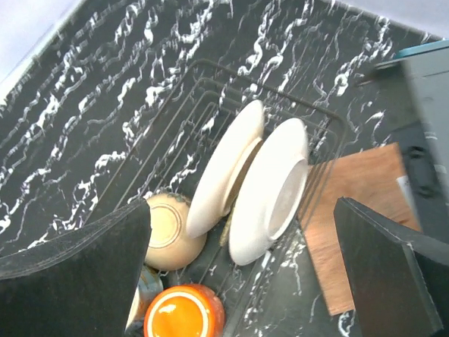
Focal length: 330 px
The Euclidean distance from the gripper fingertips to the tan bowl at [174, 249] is 12 in.
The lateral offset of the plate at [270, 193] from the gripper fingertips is 1 in to the right.
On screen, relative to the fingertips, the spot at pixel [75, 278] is lower.
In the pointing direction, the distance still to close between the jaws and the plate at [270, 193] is 5 in.
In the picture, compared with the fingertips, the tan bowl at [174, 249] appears lower.
